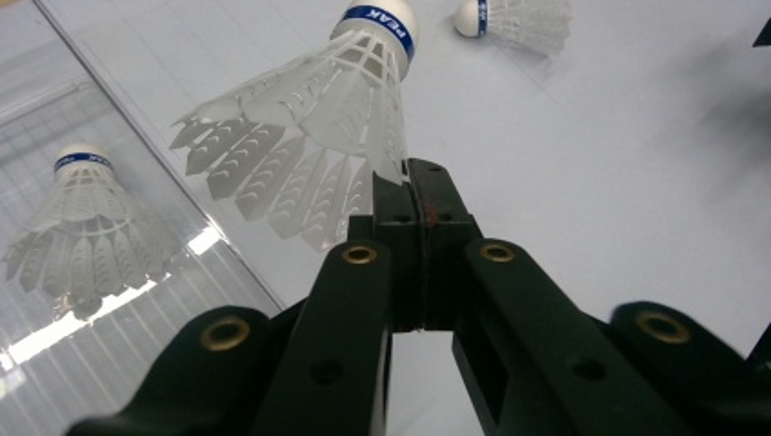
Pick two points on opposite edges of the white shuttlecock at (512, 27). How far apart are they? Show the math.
Real size ≈ 8.0 cm
Edges: (455, 27), (568, 27)
Size in the image = 568 - 455 = 113 px
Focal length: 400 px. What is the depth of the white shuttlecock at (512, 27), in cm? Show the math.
Distance from the camera = focal length * real size / size in the image = 400 * 8.0 / 113 = 28.3 cm
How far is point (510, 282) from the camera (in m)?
0.070
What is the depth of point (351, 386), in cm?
5.0
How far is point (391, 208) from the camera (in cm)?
9.8
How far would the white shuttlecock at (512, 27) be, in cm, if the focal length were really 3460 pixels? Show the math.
Distance from the camera = focal length * real size / size in the image = 3460 * 8.0 / 113 = 245.0 cm
